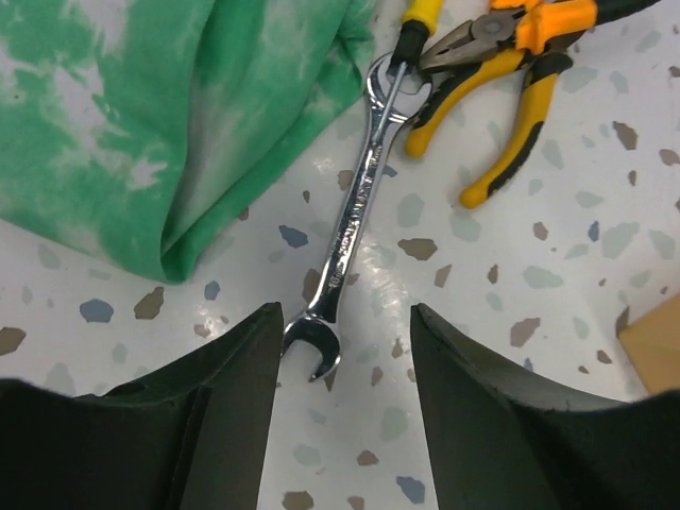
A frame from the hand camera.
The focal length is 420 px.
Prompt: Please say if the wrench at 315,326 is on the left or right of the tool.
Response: left

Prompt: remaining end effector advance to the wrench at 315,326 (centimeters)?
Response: 2.9 centimeters

